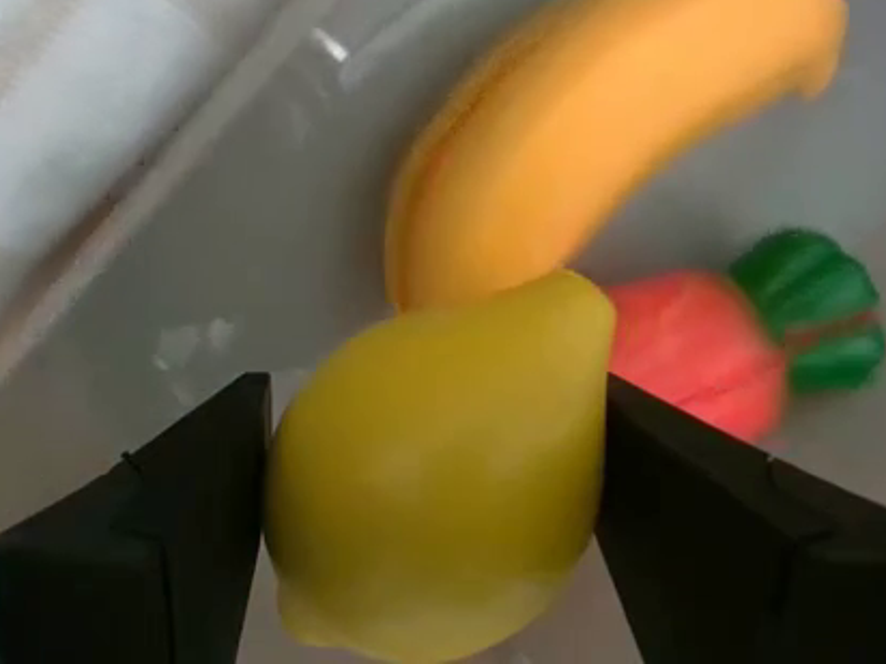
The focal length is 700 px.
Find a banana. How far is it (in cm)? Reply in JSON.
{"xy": [663, 52], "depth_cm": 10.5}
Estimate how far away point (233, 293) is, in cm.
13.3
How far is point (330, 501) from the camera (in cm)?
7.2
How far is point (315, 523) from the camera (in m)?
0.073
